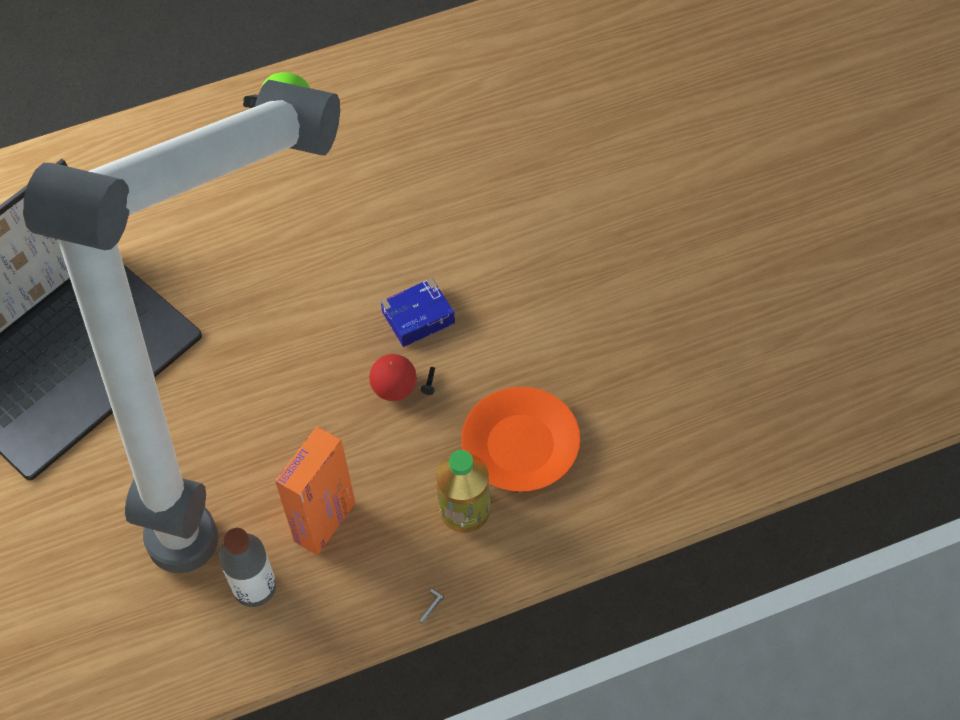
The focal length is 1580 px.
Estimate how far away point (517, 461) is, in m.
2.137
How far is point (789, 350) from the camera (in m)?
2.220
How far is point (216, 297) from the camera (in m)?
2.295
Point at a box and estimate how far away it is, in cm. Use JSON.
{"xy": [417, 312], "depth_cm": 223.5}
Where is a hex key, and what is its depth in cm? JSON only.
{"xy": [432, 605], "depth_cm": 203.1}
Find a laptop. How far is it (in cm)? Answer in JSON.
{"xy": [59, 347], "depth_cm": 224.3}
